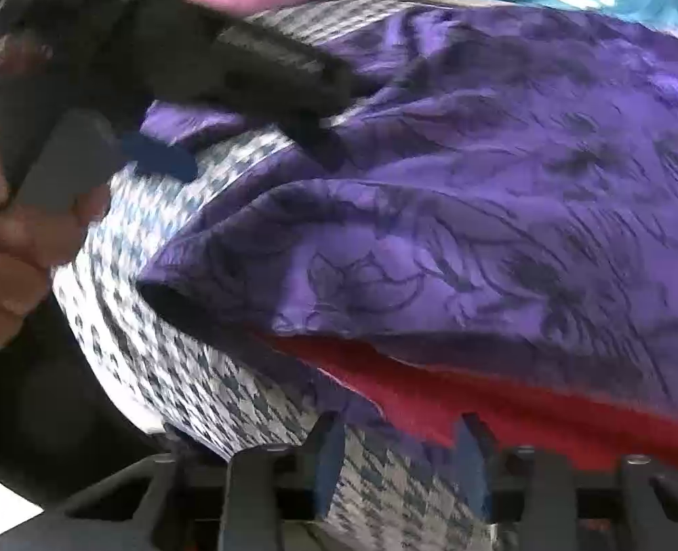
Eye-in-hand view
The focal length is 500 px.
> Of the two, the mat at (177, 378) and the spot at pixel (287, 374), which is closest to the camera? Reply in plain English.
It's the spot at pixel (287, 374).
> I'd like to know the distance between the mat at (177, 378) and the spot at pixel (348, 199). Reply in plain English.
They're about 17.6 centimeters apart.
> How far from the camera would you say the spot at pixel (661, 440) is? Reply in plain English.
Its depth is about 16.0 centimeters.
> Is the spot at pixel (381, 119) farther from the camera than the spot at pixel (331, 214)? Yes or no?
Yes
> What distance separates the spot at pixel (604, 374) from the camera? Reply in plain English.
18.4 centimeters.
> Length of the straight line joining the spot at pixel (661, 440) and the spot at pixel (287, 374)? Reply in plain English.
Somewhere around 17.1 centimeters.
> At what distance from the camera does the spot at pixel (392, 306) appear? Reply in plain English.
22.4 centimeters or so.
